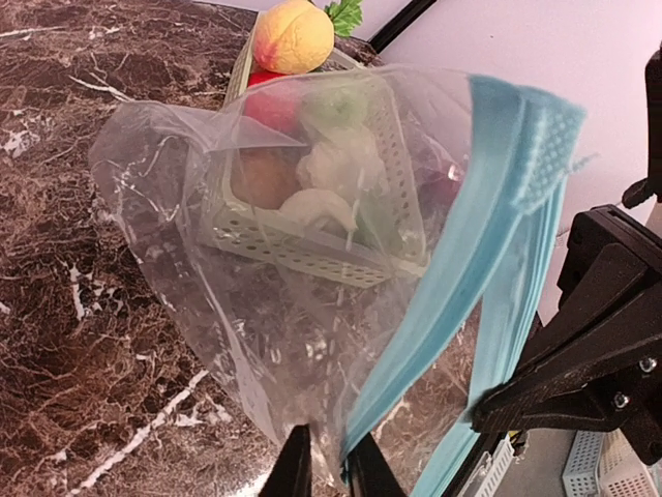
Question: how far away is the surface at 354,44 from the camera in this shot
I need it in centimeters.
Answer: 67.0 cm

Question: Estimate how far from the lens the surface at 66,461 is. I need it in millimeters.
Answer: 159 mm

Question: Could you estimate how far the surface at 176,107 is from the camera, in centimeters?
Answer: 32.3 cm

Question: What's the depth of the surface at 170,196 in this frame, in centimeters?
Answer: 29.4 cm

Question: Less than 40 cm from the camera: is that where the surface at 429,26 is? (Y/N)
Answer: N

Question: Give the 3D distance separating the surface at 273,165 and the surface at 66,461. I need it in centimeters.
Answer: 28.8 cm

